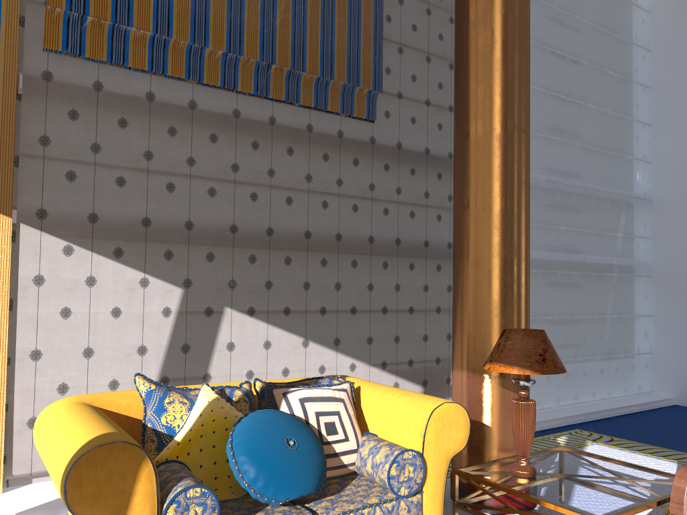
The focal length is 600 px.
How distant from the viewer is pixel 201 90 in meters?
4.47

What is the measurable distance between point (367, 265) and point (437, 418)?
102 inches

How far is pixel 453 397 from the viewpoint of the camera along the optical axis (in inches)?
153

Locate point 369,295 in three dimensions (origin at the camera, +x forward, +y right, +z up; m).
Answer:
(5.31, 0.12, -0.28)

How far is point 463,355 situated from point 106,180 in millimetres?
2668

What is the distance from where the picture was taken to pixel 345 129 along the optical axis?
5215 mm

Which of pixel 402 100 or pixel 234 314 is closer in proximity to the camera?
pixel 234 314

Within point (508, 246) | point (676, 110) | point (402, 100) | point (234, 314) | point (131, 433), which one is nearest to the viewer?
point (131, 433)

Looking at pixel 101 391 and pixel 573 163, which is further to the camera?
pixel 573 163

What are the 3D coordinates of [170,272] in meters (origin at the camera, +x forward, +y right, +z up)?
(4.30, -1.34, -0.06)

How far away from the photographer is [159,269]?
4.25 metres

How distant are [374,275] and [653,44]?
17.9ft

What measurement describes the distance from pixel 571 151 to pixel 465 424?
483 centimetres

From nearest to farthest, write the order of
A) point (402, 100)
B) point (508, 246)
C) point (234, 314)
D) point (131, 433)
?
point (131, 433) → point (508, 246) → point (234, 314) → point (402, 100)

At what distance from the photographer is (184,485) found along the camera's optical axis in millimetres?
2184

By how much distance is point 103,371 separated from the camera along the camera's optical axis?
4012 millimetres

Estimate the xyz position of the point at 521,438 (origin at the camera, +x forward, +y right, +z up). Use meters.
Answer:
(3.20, 0.89, -0.94)

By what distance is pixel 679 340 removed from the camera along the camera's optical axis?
746cm

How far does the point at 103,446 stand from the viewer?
6.63 feet

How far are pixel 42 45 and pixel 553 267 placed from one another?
5.23 m

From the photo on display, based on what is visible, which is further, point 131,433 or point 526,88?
point 526,88

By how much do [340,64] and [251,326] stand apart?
2.31 meters

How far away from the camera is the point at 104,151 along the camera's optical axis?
160 inches
